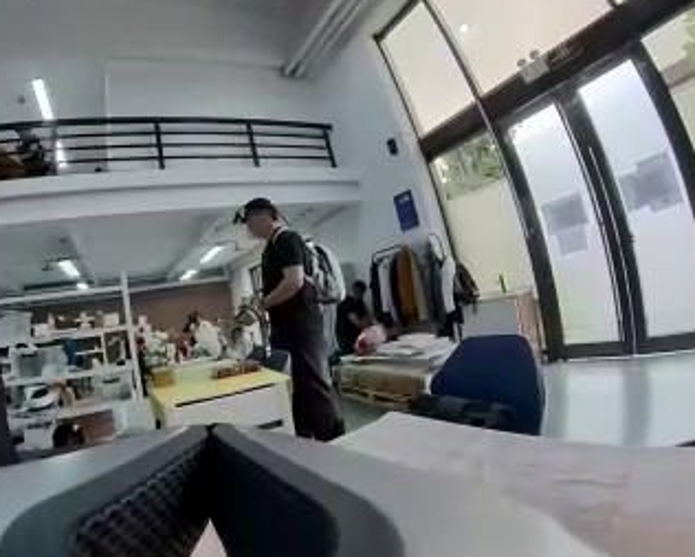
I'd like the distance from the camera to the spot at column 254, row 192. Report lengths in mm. Depth: 3847mm.
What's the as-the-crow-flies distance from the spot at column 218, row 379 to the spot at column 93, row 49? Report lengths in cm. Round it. Estimated: 477cm.
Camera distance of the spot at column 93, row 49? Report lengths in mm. About 3047mm from the camera.
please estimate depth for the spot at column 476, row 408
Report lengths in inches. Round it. Close to 45in.
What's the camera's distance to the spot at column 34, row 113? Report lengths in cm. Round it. About 343cm.
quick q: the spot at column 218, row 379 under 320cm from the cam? Yes.
